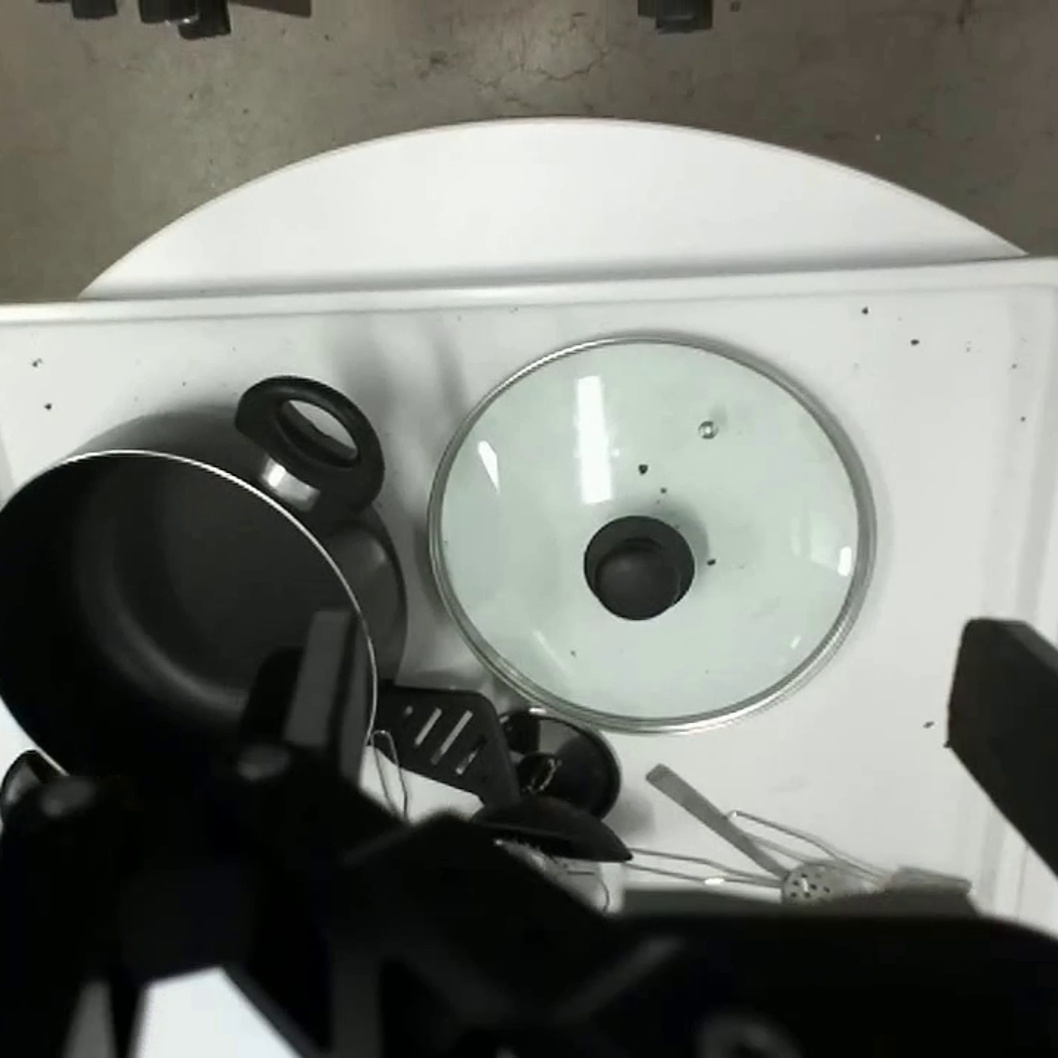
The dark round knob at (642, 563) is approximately 2.2 inches in width.
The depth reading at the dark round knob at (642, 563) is 22.6 inches.
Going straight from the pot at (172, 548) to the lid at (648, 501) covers 12.2 inches.
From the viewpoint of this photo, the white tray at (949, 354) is 21.6 inches away.
